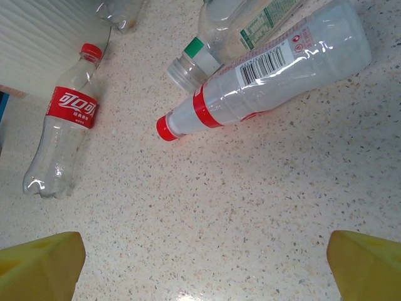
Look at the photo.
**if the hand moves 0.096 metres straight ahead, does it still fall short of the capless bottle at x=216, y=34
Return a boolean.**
True

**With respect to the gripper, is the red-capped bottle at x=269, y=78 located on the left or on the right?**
Right.

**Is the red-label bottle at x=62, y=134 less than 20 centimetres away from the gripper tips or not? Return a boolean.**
False

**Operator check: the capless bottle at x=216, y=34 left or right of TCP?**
Right.

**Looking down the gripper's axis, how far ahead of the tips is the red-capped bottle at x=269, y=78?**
About 130 millimetres.

